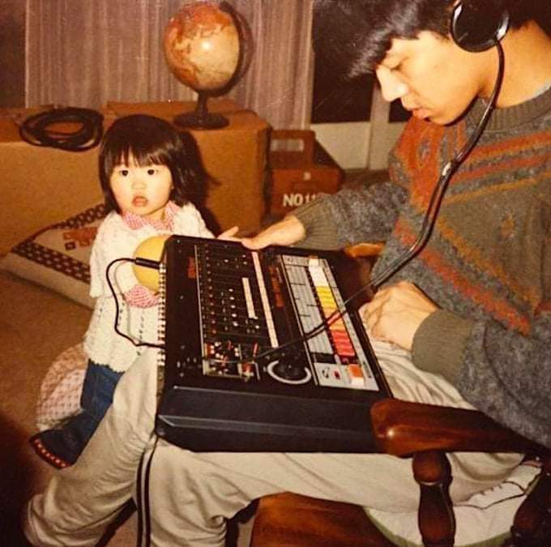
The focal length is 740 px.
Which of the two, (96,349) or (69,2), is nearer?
(96,349)

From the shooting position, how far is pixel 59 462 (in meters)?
1.65

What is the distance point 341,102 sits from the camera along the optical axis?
3.69m

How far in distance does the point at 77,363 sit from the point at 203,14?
52.3 inches

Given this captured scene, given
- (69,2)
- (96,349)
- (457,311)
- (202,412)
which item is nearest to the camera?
(202,412)

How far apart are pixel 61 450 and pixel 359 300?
81cm

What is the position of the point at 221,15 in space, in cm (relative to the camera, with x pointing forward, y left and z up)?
(262, 19, 91)

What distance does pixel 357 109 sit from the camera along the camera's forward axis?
364cm

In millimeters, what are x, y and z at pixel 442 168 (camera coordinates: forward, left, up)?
(1234, -278, 175)

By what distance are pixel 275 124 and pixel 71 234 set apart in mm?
1217

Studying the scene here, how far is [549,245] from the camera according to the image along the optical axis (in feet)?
3.24

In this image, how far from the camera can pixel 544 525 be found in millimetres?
993

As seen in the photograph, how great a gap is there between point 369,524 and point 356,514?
0.09 feet

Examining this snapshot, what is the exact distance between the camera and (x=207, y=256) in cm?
126

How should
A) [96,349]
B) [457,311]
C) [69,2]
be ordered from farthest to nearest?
[69,2], [96,349], [457,311]

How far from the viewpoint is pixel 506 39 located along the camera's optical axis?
107cm

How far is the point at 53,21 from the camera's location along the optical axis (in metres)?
2.72

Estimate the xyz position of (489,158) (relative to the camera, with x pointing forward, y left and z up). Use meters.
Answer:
(1.12, -0.33, 0.18)

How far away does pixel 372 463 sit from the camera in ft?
3.42

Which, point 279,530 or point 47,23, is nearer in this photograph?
point 279,530

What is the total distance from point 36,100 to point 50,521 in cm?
201

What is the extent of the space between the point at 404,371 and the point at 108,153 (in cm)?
83

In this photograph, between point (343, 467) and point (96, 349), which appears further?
point (96, 349)
